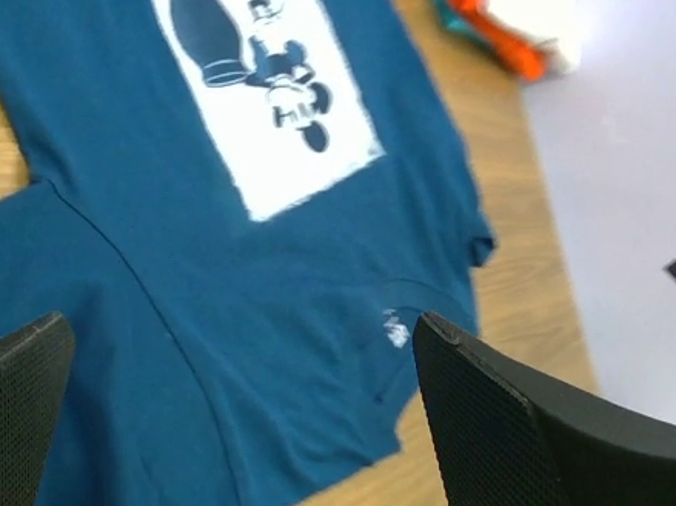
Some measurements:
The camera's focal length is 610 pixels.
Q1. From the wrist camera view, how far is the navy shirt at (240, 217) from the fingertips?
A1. 8.8in.

